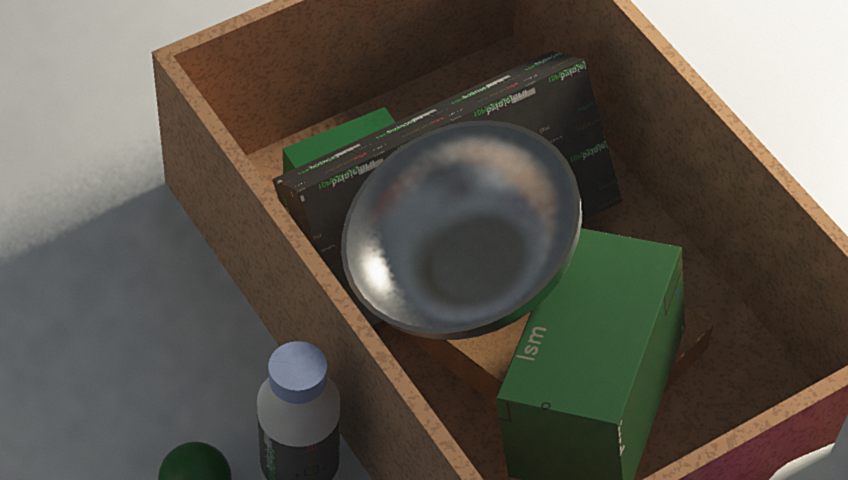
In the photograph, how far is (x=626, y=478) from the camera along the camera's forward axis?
3.535 ft

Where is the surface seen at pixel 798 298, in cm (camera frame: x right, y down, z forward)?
(21.2, 3.3, 115.7)

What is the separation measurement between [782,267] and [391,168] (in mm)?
229

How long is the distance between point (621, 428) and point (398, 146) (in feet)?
0.713

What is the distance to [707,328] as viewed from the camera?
1.172m

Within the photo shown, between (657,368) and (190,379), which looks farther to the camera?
(190,379)

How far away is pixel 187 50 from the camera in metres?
1.164

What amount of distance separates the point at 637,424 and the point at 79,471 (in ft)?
1.018

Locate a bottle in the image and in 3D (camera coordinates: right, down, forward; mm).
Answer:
(299, 416), at (-64, 91, 1059)

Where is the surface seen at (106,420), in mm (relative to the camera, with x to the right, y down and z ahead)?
(-179, 102, 1155)

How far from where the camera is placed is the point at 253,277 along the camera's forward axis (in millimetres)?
1175

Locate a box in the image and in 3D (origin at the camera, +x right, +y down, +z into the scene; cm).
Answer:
(594, 362), at (8.8, 6.3, 106.0)

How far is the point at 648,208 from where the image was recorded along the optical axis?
1.256 metres

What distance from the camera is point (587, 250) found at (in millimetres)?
1110

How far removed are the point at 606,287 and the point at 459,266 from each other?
0.283 feet

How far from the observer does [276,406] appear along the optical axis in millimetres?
1060

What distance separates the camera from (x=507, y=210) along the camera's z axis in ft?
3.729

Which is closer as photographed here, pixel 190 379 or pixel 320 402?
pixel 320 402
